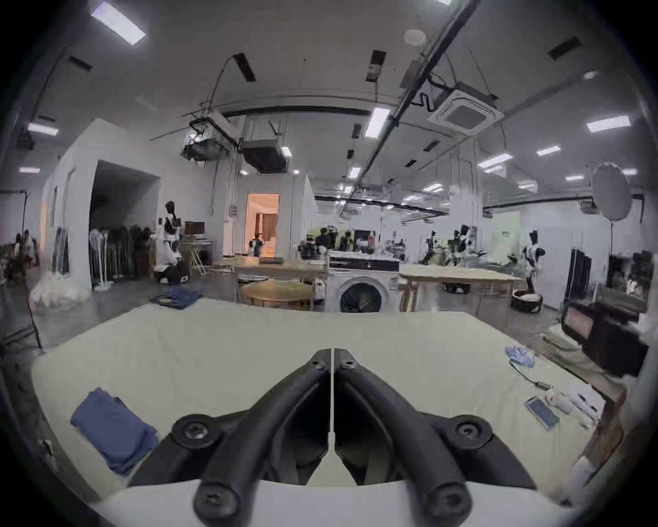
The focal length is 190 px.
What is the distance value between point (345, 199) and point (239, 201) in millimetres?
4245

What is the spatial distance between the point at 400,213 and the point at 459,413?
317.86 inches

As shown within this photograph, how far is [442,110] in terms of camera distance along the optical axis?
7.098 ft

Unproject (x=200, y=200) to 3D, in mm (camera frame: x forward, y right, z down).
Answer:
(4910, -3910, -1928)

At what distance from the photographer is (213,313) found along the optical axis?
869 millimetres

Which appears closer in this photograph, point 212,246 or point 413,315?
point 413,315

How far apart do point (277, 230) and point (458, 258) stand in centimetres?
532.8

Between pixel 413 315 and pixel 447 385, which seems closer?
pixel 447 385

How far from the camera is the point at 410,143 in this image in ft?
21.291

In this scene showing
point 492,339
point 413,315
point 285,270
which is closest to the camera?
point 492,339

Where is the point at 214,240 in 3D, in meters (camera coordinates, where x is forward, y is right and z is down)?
(5.246, -3.485, -0.707)

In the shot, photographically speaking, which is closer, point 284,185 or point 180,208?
point 180,208

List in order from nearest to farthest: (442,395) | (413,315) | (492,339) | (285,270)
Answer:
1. (442,395)
2. (492,339)
3. (413,315)
4. (285,270)

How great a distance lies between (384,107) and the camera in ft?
8.812

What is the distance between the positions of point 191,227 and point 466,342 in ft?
18.896

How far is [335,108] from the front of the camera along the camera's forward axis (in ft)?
10.429

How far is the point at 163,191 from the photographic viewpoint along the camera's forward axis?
11.205 ft

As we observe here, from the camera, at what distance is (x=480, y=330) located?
2.661 feet

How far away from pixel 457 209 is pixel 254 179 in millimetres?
6993

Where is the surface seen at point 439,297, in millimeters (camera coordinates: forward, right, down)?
(3527, 2235, 689)

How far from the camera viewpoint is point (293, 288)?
1.996 metres

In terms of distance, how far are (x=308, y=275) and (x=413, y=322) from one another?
0.874 meters

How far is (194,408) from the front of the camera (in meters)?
0.302
